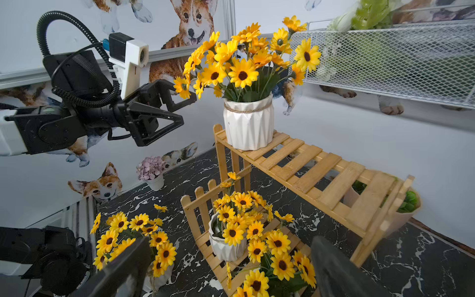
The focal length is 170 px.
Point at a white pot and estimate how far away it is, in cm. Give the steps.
Location: (249, 128)
Opposite edges: (224, 125), (274, 120)
Apparent size = √((274 − 224)² + (125 − 120)²) = 50 px
True size ≈ 8.6 cm
Distance from the camera = focal length × true size / apparent size = 170 × 8.6 / 50 = 29.2 cm
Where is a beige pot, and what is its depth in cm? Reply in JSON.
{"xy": [401, 218], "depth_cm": 35.2}
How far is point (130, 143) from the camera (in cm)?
66.5
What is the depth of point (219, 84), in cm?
25.0
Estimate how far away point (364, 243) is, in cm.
17.2
